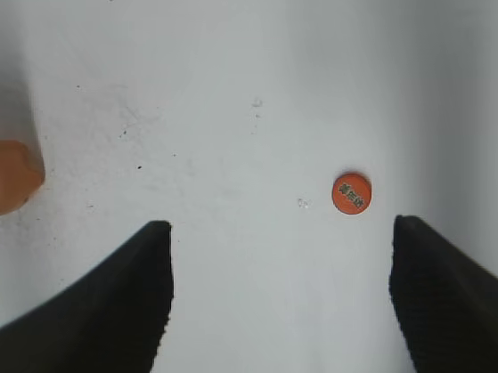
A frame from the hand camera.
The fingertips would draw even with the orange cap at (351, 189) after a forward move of 18.4 cm.
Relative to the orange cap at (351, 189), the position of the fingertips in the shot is lower.
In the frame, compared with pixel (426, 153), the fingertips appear lower.
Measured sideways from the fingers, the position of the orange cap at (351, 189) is 5.4 cm to the right.
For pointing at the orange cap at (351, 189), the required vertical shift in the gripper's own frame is down.
